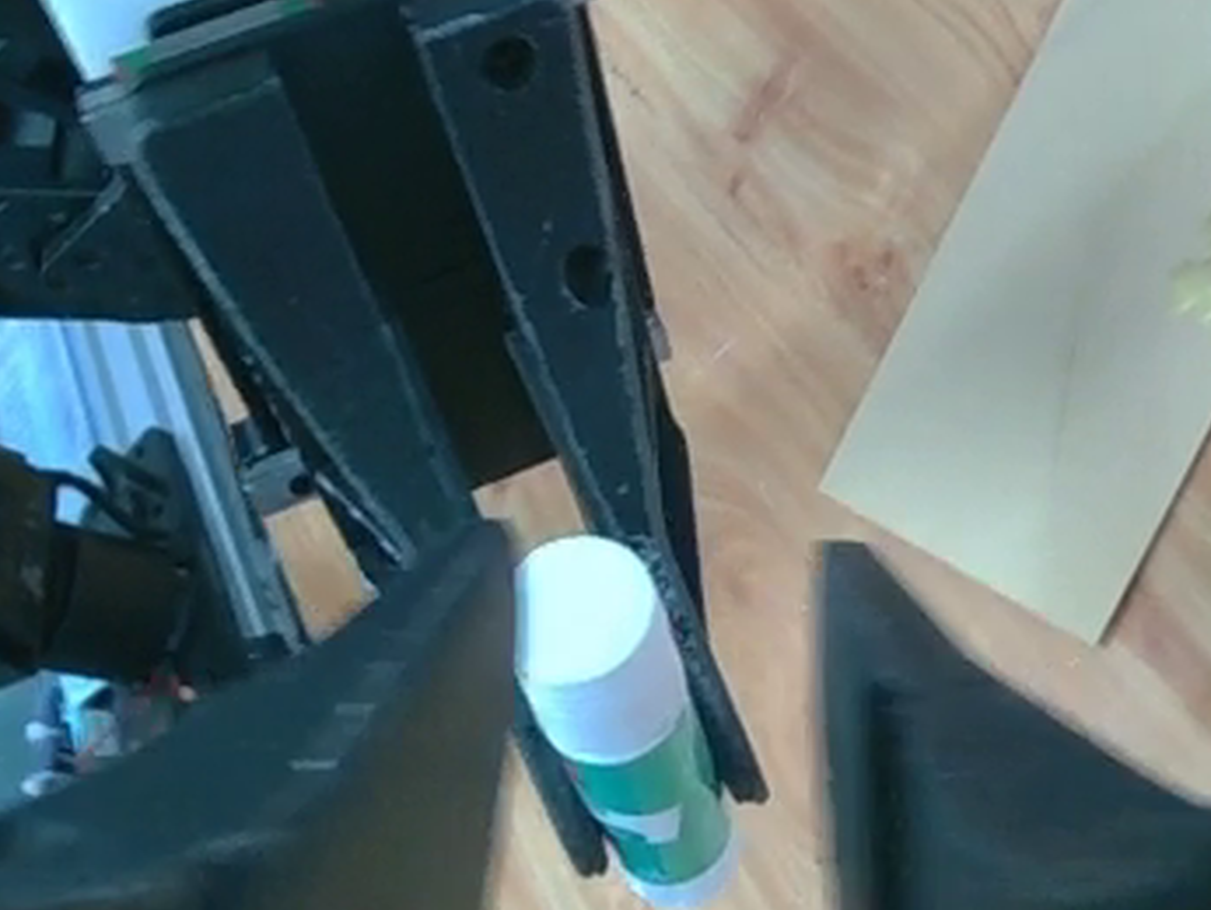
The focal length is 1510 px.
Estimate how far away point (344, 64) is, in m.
0.208
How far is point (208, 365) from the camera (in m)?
0.723
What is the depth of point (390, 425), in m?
0.212
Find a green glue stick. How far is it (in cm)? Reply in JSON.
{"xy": [600, 666], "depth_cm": 17.8}
